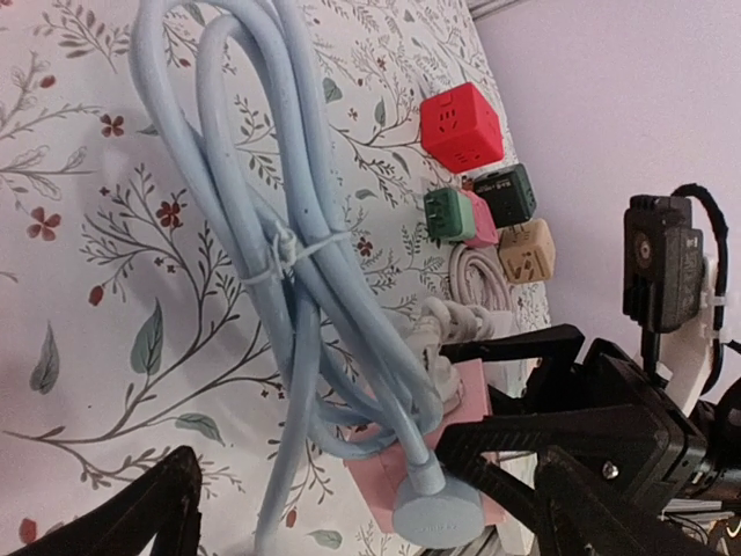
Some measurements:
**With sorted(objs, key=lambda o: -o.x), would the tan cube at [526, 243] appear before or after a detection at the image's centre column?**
before

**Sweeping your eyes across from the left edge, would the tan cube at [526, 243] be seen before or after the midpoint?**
after

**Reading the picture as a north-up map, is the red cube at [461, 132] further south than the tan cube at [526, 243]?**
no

